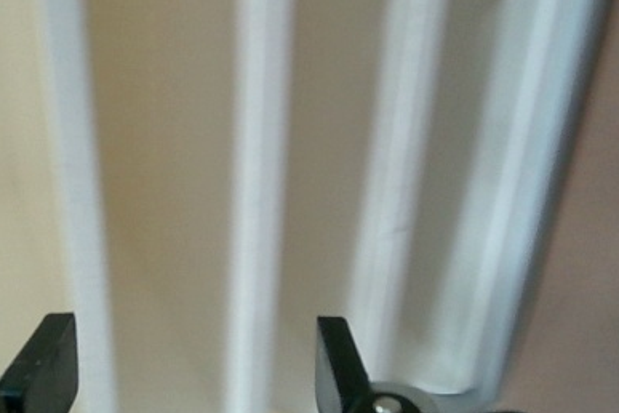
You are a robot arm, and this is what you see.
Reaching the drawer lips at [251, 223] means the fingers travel 1.8 centimeters to the right, 2.2 centimeters up and 7.1 centimeters forward.
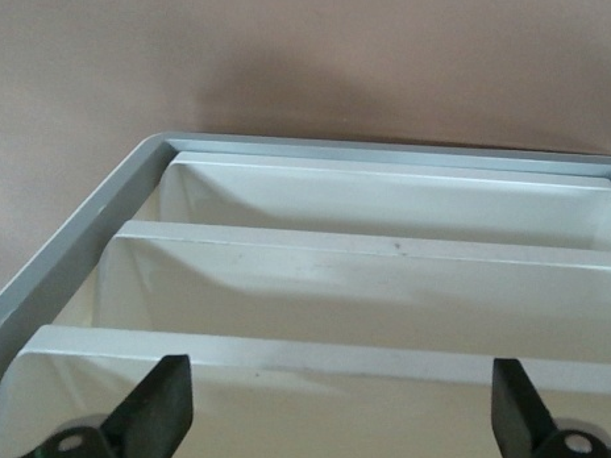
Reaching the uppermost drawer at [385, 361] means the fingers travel 1.4 centimeters to the right, 0.5 centimeters up and 0.8 centimeters forward.
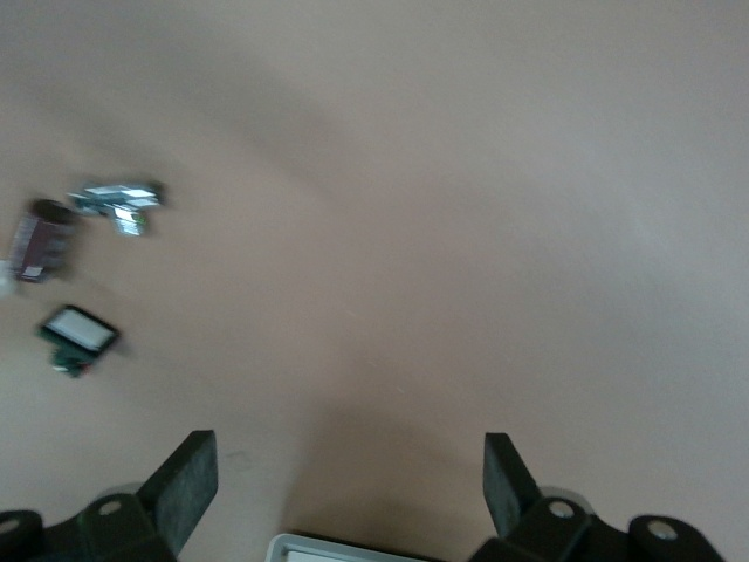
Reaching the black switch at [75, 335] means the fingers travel 23.8 centimeters to the left, 0.4 centimeters up and 20.5 centimeters forward.
